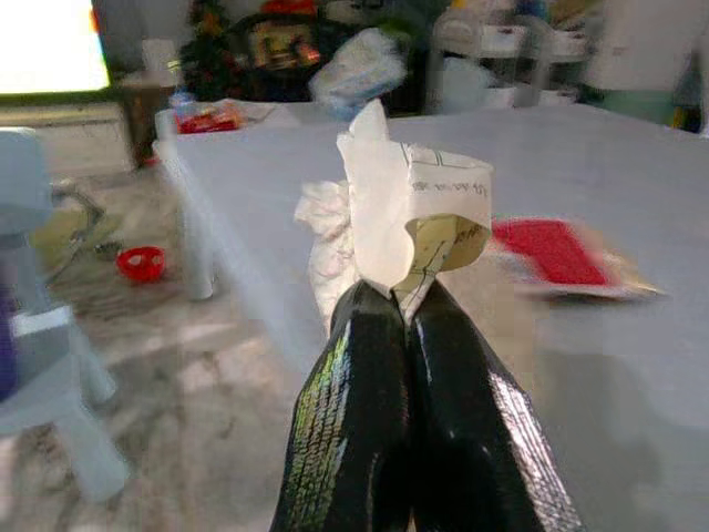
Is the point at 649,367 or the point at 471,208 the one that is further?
the point at 649,367

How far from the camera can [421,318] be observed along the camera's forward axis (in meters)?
0.073

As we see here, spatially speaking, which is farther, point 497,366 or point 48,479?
point 48,479

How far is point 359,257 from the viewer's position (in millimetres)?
93

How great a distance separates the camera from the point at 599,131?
0.842 meters

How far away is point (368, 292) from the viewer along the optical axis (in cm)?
8.4

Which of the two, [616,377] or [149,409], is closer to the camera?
[616,377]

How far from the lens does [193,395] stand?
1070 millimetres

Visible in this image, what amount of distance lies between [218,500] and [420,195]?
3.135ft

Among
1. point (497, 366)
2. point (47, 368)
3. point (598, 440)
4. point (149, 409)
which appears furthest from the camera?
point (149, 409)

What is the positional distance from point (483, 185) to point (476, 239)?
0.43 inches

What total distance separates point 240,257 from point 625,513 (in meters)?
0.231

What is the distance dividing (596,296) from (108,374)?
110.8cm

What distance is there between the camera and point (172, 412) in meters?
1.025

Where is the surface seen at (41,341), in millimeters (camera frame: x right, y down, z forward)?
(-581, 155, 839)

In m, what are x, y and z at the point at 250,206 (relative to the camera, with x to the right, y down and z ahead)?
(-0.080, -0.041, 0.351)

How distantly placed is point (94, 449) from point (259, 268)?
757 millimetres

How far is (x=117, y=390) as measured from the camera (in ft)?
3.521

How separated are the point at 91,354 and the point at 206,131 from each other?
0.619 m

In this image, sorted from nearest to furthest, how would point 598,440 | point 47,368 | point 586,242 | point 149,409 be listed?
point 598,440 → point 586,242 → point 47,368 → point 149,409

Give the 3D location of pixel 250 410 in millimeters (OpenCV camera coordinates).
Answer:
(-236, 349, 1039)

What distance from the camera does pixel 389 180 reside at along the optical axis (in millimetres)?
90

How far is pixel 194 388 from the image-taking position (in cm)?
108.6
